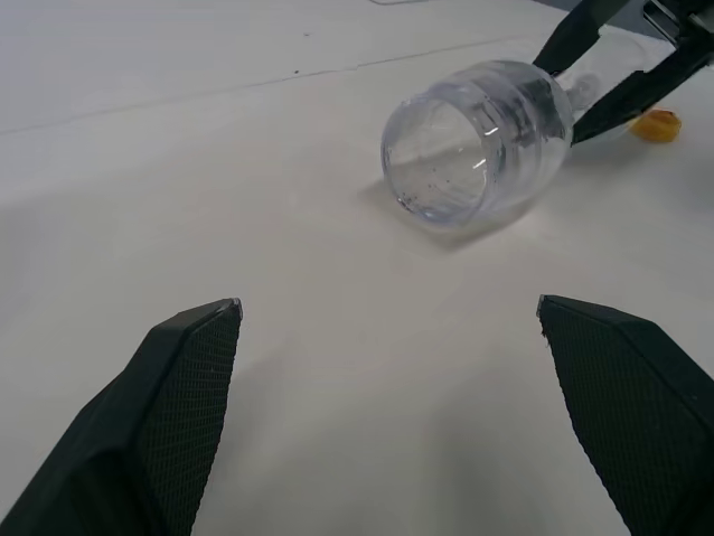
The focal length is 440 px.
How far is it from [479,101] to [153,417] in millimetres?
191

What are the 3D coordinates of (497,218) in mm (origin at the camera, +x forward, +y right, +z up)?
(240, 76, 27)

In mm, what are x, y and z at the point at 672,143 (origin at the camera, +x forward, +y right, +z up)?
(341, 245, 97)

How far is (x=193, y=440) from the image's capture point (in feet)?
0.237

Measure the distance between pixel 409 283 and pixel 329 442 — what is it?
8.7cm

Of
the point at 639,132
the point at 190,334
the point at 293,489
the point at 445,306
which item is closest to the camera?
the point at 190,334

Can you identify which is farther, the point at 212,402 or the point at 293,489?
the point at 293,489

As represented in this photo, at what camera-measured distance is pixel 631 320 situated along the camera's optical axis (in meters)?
0.076

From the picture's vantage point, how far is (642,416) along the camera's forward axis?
68 mm

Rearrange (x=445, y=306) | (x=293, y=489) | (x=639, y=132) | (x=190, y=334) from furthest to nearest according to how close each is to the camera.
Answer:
(x=639, y=132) → (x=445, y=306) → (x=293, y=489) → (x=190, y=334)

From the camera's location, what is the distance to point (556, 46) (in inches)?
10.41

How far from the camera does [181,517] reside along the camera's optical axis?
0.220ft

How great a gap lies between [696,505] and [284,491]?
3.40 inches

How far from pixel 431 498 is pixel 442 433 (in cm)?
2.0

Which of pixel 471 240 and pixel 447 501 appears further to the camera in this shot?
pixel 471 240

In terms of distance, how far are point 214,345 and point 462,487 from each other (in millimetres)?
84

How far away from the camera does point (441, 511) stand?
0.393 ft

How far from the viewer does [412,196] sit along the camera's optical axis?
0.237 metres

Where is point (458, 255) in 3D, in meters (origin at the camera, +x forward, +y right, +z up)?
(0.215, 0.049, 0.006)

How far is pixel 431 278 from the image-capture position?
0.201 m

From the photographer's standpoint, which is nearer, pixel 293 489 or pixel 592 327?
pixel 592 327

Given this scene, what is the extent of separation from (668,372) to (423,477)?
0.081 metres

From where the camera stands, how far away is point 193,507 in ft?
0.232
